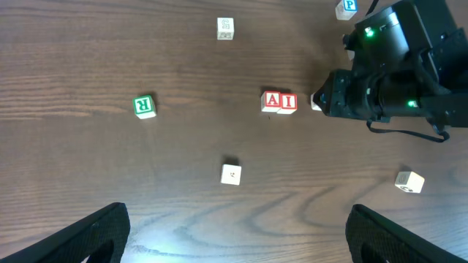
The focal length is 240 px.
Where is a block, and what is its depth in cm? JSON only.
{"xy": [410, 181], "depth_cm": 43.6}
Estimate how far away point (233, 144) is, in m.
0.44
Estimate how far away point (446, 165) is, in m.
0.49
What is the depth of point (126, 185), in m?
0.40
